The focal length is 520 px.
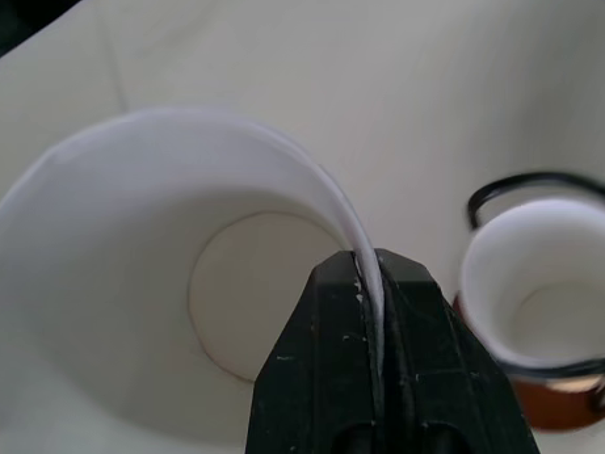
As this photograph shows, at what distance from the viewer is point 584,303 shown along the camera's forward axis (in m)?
0.277

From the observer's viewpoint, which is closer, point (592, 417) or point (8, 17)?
point (592, 417)

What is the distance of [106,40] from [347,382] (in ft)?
1.830

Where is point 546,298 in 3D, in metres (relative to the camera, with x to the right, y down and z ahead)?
(0.136, 0.040, 0.285)

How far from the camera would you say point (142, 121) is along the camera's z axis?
0.290ft

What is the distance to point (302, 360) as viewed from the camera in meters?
0.066

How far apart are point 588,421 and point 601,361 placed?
8.7 cm

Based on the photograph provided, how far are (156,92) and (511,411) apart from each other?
1.543ft

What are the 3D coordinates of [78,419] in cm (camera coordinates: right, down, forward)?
(-4.6, 3.9, 10.5)

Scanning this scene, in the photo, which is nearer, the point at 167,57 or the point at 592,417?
the point at 592,417

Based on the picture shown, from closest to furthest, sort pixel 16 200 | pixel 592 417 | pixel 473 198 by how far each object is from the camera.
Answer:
pixel 16 200, pixel 592 417, pixel 473 198

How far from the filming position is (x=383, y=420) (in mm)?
69

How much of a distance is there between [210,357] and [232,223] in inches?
1.56

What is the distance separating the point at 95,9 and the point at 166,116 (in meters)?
0.565

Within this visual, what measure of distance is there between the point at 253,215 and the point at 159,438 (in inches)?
2.32

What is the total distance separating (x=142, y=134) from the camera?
0.091 metres

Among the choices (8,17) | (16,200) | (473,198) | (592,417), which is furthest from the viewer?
(8,17)

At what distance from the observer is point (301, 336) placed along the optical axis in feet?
0.225

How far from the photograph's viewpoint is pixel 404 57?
39.4cm

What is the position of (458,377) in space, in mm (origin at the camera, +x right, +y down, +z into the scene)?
(19, 18, 63)

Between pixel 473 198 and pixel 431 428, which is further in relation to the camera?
pixel 473 198

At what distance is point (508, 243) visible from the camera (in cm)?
24.0

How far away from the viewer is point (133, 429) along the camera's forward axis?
0.115m
